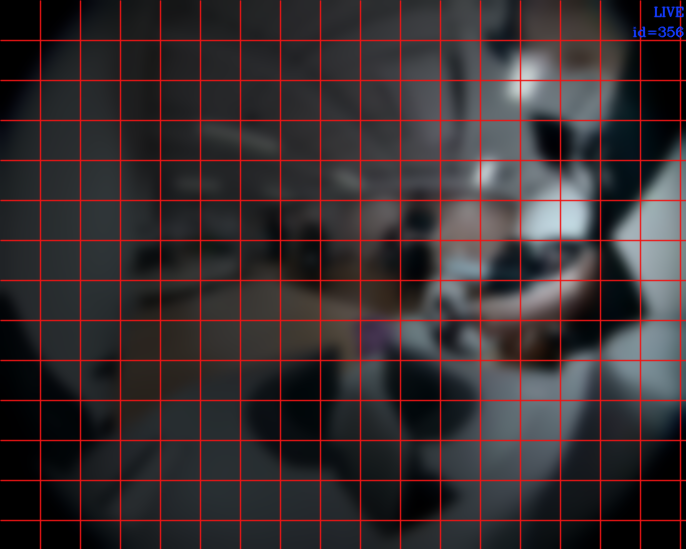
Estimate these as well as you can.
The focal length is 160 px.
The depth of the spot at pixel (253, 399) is 0.056 m.
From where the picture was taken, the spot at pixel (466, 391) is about 0.053 m away.
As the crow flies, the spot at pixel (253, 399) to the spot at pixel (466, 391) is 0.097 m.
